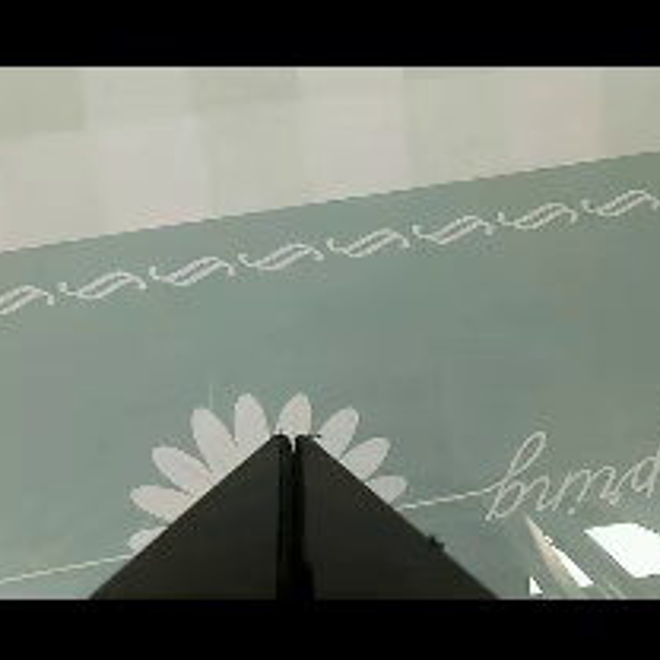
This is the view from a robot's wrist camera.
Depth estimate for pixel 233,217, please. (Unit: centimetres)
It's 29.3 centimetres away.
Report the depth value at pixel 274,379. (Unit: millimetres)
Pixel 274,379 sits about 307 millimetres away.
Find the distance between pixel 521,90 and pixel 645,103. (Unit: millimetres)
Best guess: 51 millimetres.
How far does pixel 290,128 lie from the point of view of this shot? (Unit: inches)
It's about 11.4 inches away.
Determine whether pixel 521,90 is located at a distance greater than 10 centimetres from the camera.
yes
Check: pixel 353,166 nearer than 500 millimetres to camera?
yes
